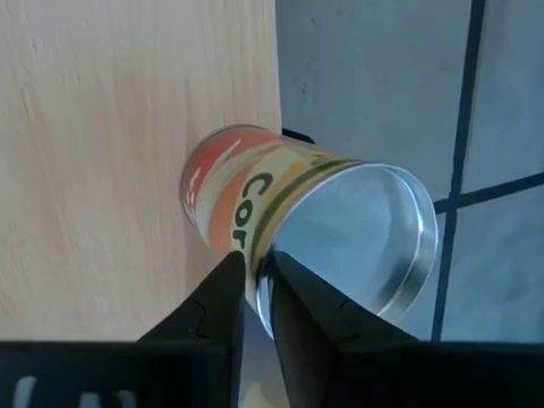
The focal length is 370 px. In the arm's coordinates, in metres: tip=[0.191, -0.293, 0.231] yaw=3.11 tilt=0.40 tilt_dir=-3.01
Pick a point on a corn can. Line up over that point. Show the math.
Corn can: pixel (308, 215)
Going straight down, the gripper lands at: (214, 230)
Offset right in the image ≈ 0.023 m
Offset up in the image ≈ 0.012 m
Image right, in the arm's axes = (cos(yaw), sin(yaw)) = (cos(3.11), sin(3.11)) = (-1.000, 0.032)
Image up, in the arm's axes = (-sin(yaw), cos(yaw)) = (-0.032, -1.000)
Move = offset right × image right + offset up × image up = 0.023 × (-1.000, 0.032) + 0.012 × (-0.032, -1.000) = (-0.023, -0.011) m
Goal = tip + move = (0.191, -0.293) + (-0.023, -0.011) = (0.168, -0.304) m
Length of the move = √((-0.023)² + (-0.011)²) = 0.025 m
Already lined up (within 0.02 m)? 0.025 ≥ 0.02, so no
